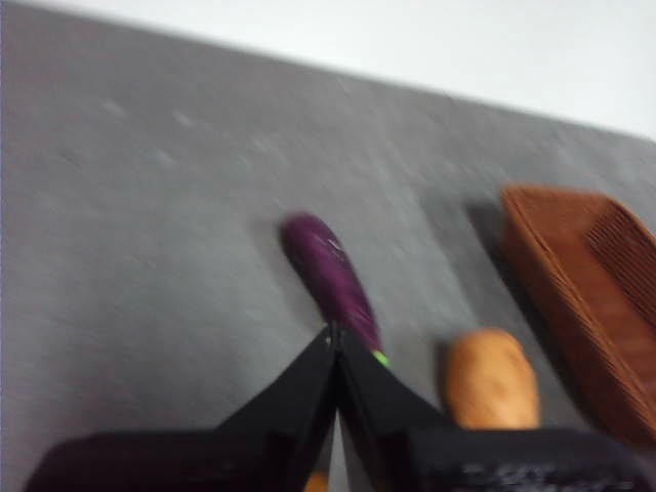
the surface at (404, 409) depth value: 0.085 m
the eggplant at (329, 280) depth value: 0.364 m
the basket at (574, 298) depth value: 0.413 m
